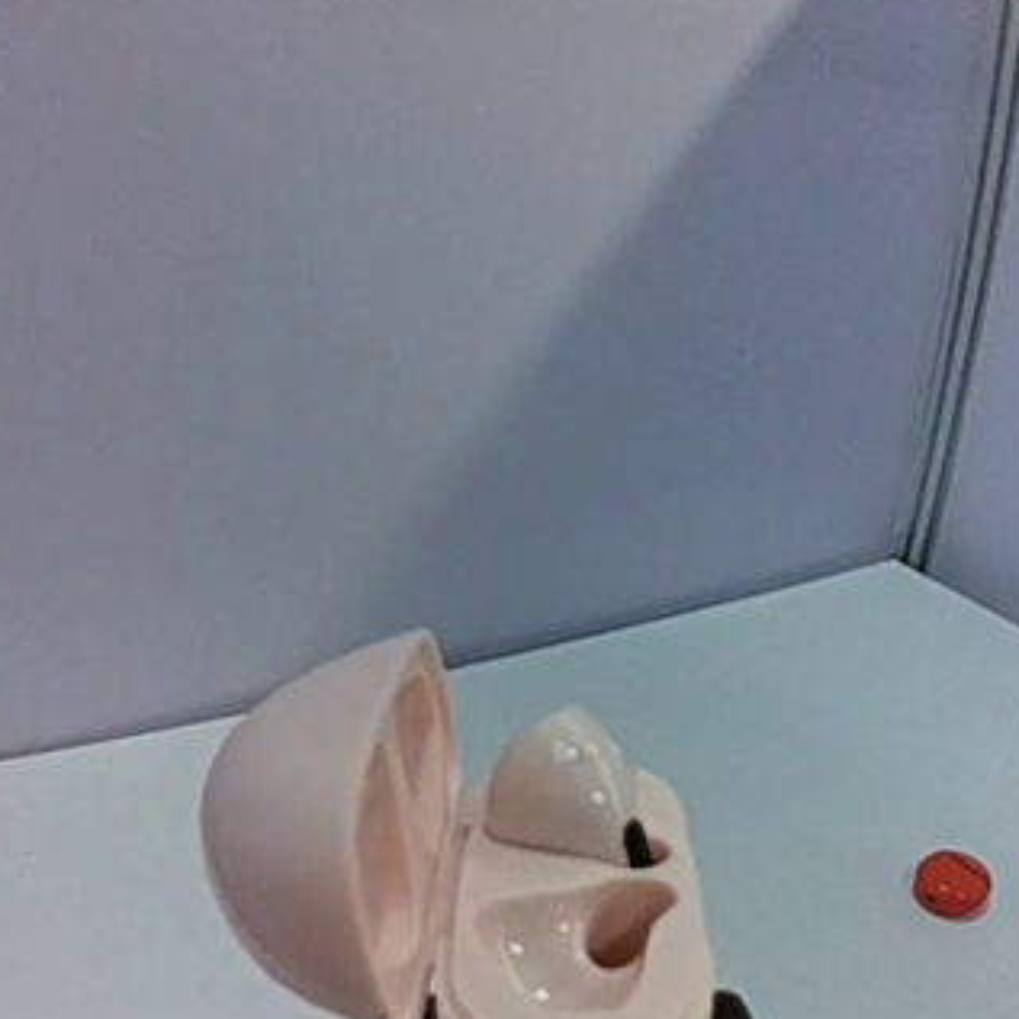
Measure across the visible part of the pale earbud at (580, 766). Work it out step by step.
Real span ≈ 1.2 cm
Edges: (565, 854), (590, 718)
Span in the image = √((590 - 565)² + (854 - 718)²) = 138 px
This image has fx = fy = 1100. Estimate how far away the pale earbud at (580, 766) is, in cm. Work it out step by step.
Depth = focal length × real span / span in the image = 1100 × 1.2 / 138 = 9.6 cm
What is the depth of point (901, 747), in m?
0.782
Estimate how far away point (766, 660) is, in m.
0.888
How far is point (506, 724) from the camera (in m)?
0.760
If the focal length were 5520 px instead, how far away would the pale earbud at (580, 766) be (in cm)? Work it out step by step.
Depth = focal length × real span / span in the image = 5520 × 1.2 / 138 = 48.0 cm
